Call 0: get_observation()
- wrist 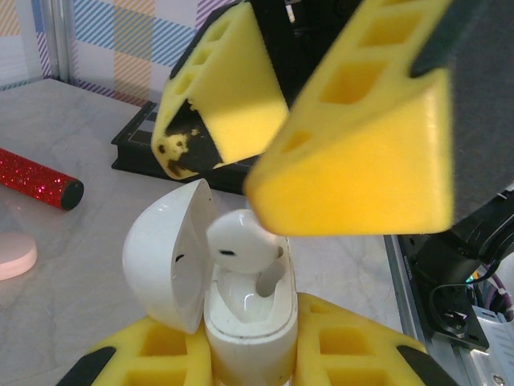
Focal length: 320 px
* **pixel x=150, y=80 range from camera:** 701 mm
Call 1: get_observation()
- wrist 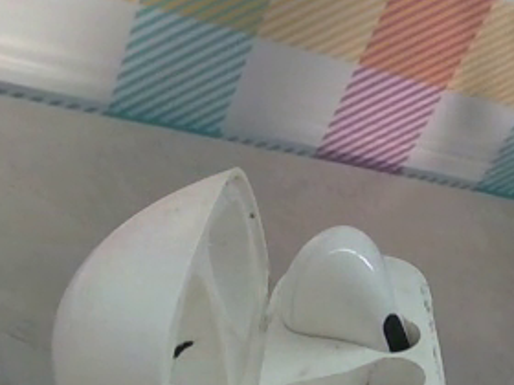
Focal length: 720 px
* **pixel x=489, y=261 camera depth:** 563 mm
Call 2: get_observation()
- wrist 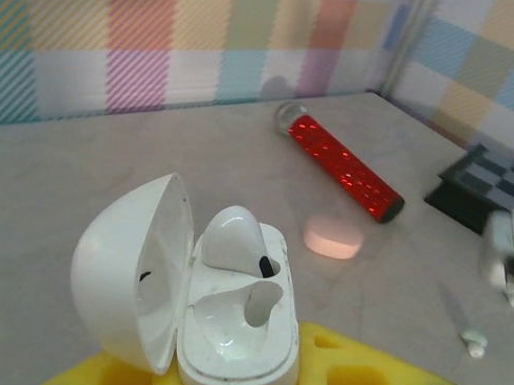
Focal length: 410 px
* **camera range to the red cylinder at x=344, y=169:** 516 mm
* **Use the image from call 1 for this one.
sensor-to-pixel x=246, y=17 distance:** 533 mm
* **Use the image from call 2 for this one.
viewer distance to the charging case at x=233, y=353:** 64 mm
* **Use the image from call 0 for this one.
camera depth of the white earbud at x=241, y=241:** 70 mm
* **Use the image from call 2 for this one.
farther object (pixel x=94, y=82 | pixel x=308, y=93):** pixel x=308, y=93
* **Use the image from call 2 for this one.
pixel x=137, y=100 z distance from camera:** 577 mm
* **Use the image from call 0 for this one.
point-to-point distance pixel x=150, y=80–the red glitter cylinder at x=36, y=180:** 425 mm
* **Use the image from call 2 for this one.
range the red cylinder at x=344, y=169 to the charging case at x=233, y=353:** 470 mm
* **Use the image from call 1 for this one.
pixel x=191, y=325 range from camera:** 71 mm
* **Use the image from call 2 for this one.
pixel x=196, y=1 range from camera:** 544 mm
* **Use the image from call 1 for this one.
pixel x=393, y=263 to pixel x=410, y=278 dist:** 3 mm
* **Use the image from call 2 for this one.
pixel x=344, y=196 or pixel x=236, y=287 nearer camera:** pixel x=236, y=287
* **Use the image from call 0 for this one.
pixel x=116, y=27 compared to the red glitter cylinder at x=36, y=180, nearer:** the red glitter cylinder at x=36, y=180
